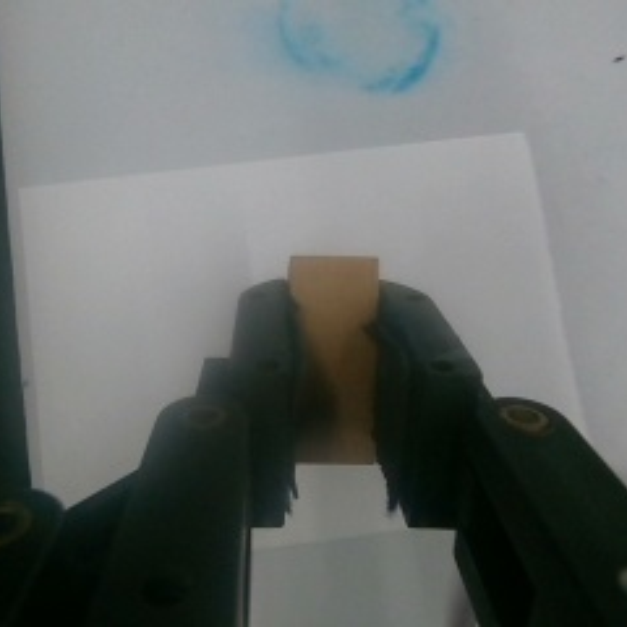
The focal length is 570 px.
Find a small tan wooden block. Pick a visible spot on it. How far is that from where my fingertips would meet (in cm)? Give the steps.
Where the fingertips would meet: pixel (328, 356), depth ≈ 11.2 cm
Small tan wooden block: pixel (333, 280), depth ≈ 10.5 cm
Ahead = object depth − fingertip depth = 10.5 − 11.2 = -0.7 cm
Right of the fingertips ≈ 0.0 cm
Down from the fingertips ≈ -1.5 cm
Total distance = √(ahead² + right² + down²) = √((-0.7)² + 0.0² + (-1.5)²) = 1.7 cm
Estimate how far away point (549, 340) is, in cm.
15.8
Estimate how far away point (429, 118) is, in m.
0.164
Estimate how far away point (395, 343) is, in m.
0.089
